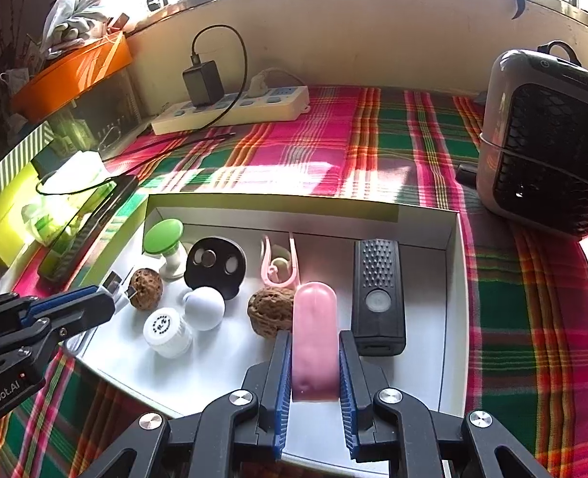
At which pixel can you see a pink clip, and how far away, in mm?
(314,342), 103 mm

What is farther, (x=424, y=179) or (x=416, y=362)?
(x=424, y=179)

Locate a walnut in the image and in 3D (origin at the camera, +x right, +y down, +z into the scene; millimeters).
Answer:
[271, 315], at (-12, 38, 145)

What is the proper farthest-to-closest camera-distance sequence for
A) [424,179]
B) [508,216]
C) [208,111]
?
[208,111]
[424,179]
[508,216]

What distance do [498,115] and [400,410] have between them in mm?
185

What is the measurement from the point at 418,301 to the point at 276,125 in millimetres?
283

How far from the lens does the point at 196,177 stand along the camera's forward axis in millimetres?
301

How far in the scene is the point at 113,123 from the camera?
0.470 meters

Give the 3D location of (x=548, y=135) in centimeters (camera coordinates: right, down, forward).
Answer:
(15.6, -7.0, 12.5)

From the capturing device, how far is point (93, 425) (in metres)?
0.135

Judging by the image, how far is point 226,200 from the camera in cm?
21.1

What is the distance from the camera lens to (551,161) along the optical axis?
133 millimetres

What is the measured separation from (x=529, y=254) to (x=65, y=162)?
69.7 centimetres

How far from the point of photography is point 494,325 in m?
0.140

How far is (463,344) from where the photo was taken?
4.22 inches

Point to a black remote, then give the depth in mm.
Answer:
(378, 298), 142 mm

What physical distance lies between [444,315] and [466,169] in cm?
15.3

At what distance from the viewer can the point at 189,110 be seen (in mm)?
418

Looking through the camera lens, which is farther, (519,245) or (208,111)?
(208,111)

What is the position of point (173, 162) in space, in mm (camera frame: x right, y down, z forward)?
(-152, -99, 346)
